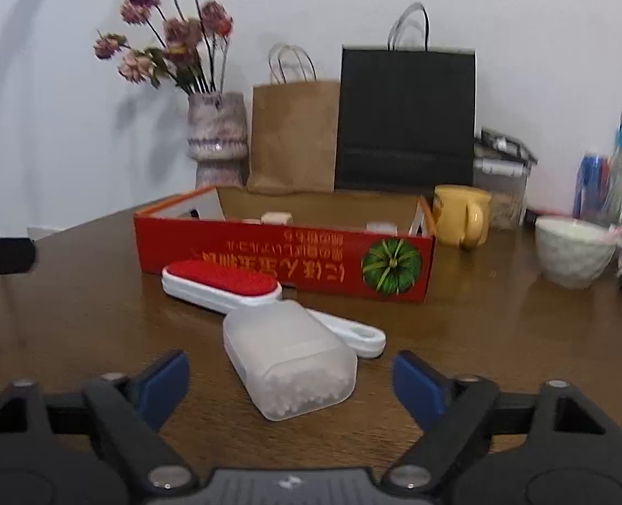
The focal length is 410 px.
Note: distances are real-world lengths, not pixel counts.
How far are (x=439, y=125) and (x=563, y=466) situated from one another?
71.0 cm

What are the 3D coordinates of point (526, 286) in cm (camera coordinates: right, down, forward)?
(26.1, 4.0, 44.8)

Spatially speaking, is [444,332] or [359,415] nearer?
[359,415]

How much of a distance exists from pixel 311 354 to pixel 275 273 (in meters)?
0.187

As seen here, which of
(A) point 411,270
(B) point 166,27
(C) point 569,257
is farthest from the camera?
(B) point 166,27

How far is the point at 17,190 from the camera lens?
1258 millimetres

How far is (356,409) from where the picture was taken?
9.74 inches

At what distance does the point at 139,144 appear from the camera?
102.7 centimetres

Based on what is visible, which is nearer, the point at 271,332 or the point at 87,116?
the point at 271,332

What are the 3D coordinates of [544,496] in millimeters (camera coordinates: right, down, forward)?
(35, 36, 46)

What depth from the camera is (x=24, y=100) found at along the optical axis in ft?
3.701

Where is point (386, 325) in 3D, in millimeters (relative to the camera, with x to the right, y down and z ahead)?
(68, 65, 359)

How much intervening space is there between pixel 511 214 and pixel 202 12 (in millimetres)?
696

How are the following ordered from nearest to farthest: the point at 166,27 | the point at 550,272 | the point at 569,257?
the point at 569,257, the point at 550,272, the point at 166,27

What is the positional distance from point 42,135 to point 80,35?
378 mm

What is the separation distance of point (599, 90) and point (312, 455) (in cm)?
87.1

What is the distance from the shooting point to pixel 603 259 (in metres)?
0.415

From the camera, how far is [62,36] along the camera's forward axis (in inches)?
39.60

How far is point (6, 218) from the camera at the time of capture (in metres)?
1.329

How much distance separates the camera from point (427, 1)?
714mm

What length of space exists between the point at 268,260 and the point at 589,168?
670 millimetres

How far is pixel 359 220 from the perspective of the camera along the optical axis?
614 mm
